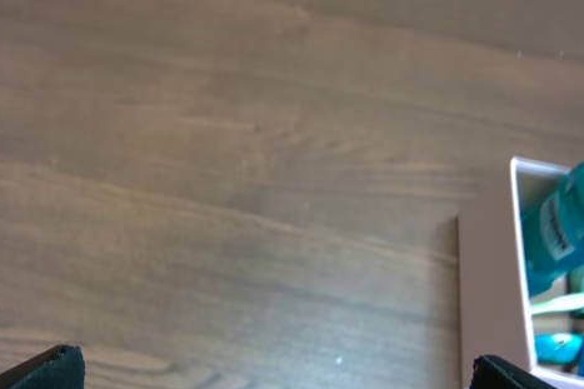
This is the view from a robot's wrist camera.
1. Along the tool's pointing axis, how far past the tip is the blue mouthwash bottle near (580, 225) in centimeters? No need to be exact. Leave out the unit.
21
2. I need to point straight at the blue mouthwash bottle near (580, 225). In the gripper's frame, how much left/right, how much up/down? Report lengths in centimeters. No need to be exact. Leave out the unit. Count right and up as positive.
[24, -6]
